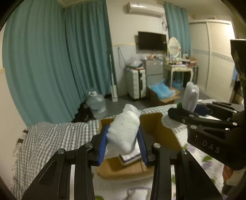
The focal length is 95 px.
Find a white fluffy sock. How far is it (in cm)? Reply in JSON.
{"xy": [124, 130], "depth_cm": 9.3}
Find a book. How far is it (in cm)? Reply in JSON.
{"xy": [130, 157], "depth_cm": 22.9}
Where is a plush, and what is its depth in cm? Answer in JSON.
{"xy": [191, 97], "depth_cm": 9.7}
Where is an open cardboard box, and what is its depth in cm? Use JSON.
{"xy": [155, 127], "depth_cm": 34.2}
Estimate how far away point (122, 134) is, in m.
0.09
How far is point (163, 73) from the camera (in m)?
1.73
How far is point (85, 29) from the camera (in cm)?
137.1
